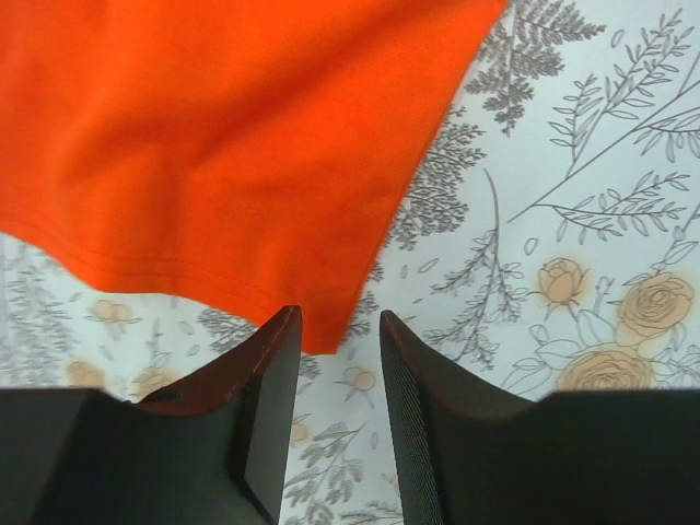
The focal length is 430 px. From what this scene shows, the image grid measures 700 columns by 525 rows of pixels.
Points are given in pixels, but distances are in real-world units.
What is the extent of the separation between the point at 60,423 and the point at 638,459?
0.04 m

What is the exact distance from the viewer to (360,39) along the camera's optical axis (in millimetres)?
136

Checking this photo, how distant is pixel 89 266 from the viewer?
6.97 inches

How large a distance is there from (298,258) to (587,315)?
0.392 ft

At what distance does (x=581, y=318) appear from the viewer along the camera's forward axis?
0.17 meters

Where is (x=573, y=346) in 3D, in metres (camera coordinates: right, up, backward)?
(0.098, -0.033, -0.179)

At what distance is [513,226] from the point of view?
160mm

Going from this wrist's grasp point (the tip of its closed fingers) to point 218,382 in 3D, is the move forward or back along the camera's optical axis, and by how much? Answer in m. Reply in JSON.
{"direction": "back", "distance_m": 0.067}

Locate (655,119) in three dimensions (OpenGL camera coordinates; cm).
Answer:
(10.4, 4.9, -14.0)

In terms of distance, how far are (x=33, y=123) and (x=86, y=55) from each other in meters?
0.04

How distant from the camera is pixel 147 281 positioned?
180mm

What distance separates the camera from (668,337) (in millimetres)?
173

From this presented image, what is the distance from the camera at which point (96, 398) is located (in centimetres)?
3.5

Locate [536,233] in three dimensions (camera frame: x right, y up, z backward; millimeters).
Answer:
(73, 12, -160)

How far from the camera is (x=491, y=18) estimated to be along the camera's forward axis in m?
0.13

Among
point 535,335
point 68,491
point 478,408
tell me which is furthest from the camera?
point 535,335

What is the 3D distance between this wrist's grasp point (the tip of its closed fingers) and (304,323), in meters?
0.04

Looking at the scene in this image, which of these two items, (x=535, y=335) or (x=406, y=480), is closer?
(x=406, y=480)

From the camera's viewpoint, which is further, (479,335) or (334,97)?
(479,335)

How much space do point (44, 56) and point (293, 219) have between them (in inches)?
4.02

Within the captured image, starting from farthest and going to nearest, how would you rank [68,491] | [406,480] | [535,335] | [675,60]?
[535,335], [675,60], [406,480], [68,491]

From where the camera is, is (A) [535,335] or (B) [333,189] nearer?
(B) [333,189]

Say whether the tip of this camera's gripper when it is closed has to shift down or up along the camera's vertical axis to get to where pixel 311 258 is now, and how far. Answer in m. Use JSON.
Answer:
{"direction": "up", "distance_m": 0.021}

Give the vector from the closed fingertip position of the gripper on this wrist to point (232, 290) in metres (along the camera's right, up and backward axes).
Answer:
(-0.044, 0.008, -0.031)

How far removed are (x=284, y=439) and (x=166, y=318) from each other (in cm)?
9.8

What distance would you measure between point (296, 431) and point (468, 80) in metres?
0.17

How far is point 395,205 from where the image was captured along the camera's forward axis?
0.16m
